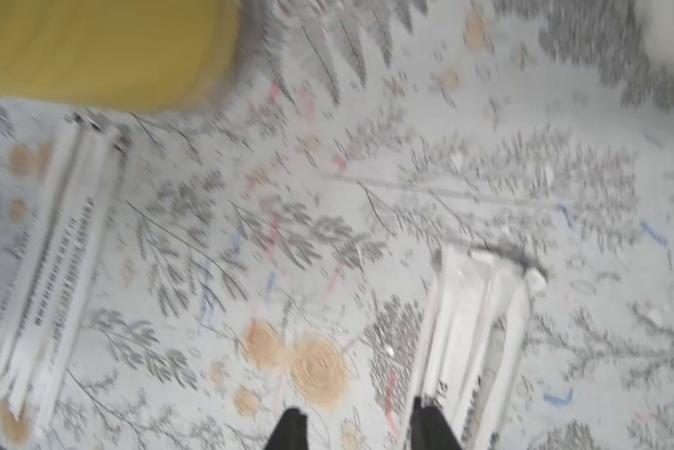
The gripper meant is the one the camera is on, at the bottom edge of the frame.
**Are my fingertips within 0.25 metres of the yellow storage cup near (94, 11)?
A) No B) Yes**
B)

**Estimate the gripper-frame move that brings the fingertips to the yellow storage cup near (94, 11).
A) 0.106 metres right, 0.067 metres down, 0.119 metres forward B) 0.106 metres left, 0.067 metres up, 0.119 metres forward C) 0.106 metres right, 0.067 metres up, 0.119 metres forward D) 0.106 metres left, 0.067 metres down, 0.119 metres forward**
B)

